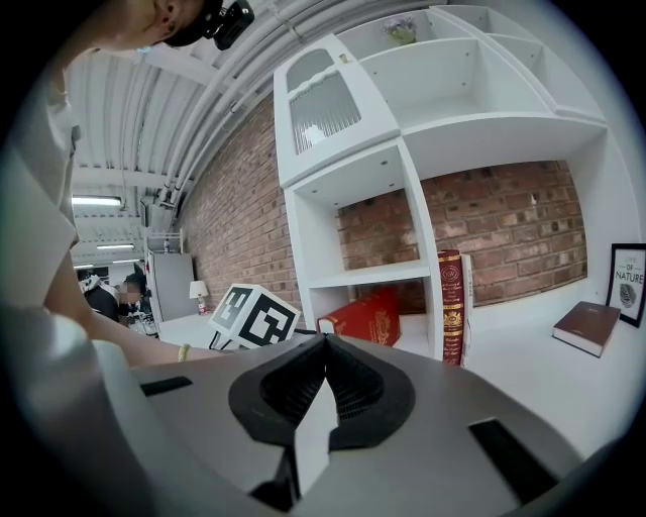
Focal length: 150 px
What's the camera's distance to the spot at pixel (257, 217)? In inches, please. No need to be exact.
36 inches
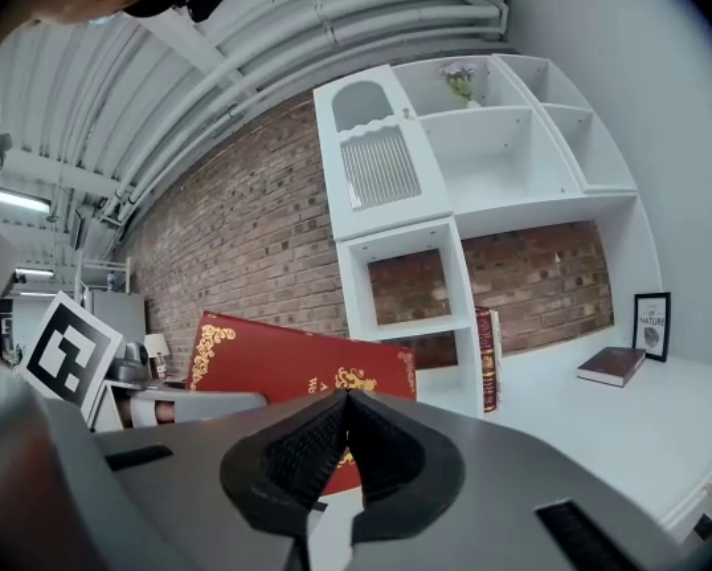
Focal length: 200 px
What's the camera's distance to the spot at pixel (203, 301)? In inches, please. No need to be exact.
43 inches
